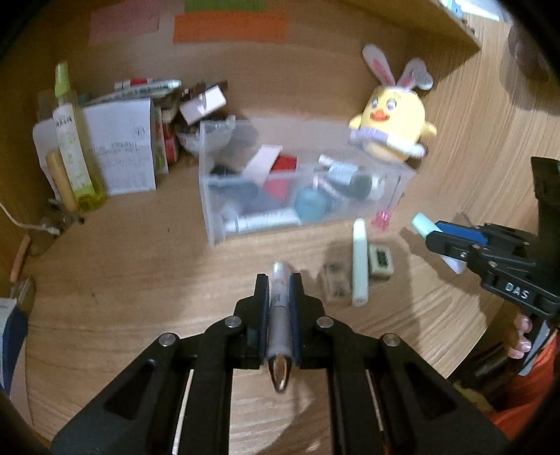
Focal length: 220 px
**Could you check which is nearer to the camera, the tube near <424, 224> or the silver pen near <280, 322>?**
silver pen

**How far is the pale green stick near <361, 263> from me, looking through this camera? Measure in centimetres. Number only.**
19.6

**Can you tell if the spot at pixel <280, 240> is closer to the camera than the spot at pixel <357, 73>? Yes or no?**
yes

